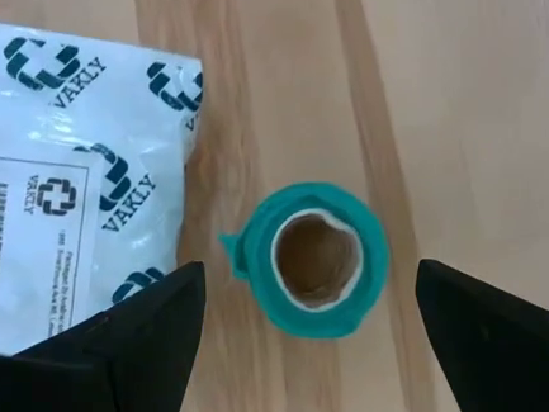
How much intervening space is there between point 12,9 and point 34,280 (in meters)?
0.136

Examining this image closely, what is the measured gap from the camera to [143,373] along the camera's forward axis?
0.068 m

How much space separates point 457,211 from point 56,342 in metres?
0.158

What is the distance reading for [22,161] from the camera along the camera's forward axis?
136 mm

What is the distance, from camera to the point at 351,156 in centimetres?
17.8

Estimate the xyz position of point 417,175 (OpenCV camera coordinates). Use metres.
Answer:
(0.062, -0.013, 0.176)

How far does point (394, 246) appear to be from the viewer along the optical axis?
174 mm

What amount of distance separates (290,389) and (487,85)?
0.511 ft

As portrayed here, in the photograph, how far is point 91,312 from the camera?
0.137 m

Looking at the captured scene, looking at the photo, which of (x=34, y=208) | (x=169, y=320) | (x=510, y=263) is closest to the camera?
(x=169, y=320)

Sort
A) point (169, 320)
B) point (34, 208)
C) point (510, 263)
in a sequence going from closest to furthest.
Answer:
point (169, 320), point (34, 208), point (510, 263)

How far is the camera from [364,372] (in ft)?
0.557

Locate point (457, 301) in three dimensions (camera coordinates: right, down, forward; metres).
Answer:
(0.039, 0.020, 0.086)

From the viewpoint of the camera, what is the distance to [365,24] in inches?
7.19

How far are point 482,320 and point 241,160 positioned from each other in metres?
0.123

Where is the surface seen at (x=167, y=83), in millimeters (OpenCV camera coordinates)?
(-38, -44, 147)

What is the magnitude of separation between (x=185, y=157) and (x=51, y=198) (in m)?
0.047

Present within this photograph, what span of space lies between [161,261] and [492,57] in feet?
0.538

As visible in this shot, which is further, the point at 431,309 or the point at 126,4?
the point at 126,4

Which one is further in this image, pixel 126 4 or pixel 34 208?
pixel 126 4

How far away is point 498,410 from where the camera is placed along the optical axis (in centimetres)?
7.4

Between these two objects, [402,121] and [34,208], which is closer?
[34,208]

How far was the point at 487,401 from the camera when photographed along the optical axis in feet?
0.252
